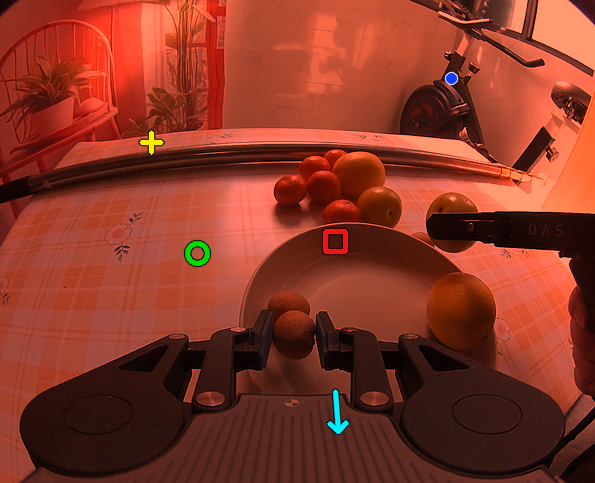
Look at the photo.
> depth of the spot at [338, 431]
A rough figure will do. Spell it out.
five centimetres
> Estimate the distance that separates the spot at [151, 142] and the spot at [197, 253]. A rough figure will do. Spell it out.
twenty-nine centimetres
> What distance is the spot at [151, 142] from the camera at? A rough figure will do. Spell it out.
forty centimetres
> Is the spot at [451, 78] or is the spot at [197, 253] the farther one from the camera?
the spot at [451, 78]
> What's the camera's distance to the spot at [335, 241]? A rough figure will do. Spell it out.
twenty-four centimetres
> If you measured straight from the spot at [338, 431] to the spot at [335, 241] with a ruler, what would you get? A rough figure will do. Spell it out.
twenty centimetres
